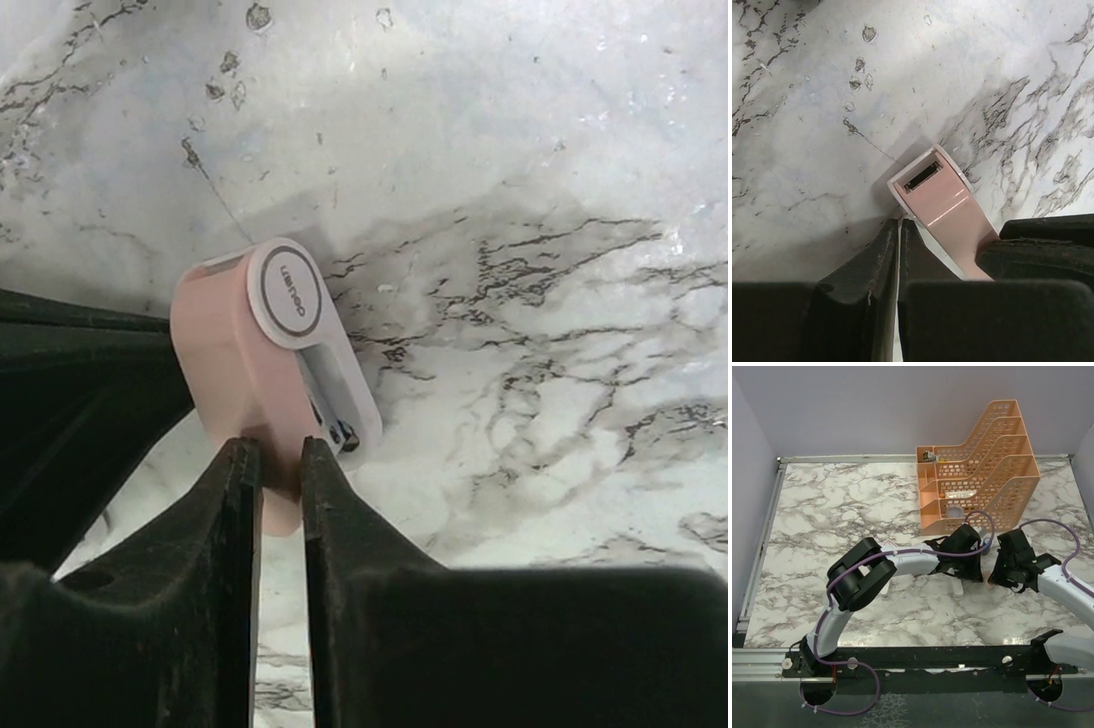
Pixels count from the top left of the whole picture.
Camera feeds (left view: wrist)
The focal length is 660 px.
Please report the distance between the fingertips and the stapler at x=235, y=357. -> 2.5 cm
